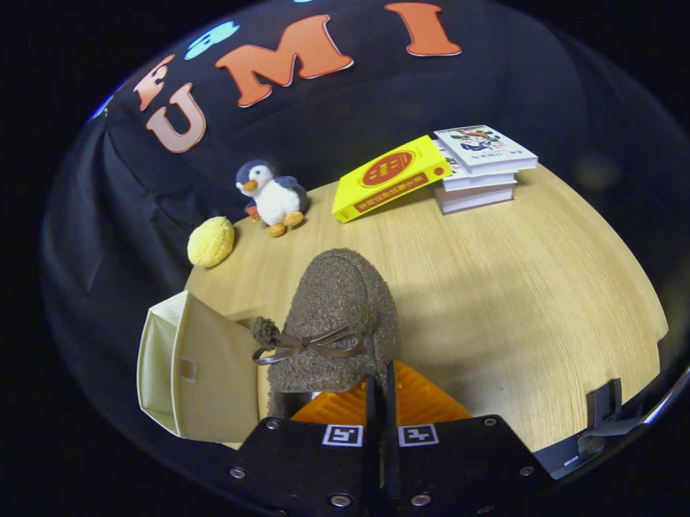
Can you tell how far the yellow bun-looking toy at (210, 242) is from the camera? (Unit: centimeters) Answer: About 60.5 centimeters.
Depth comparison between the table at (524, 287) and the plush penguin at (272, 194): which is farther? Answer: The plush penguin.
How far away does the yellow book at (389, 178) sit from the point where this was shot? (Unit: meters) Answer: About 0.445 meters.
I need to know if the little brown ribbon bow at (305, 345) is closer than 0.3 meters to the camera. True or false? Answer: True.
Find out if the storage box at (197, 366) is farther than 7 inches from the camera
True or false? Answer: True.
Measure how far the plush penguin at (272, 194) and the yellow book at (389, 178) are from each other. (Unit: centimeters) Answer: About 29.2 centimeters.
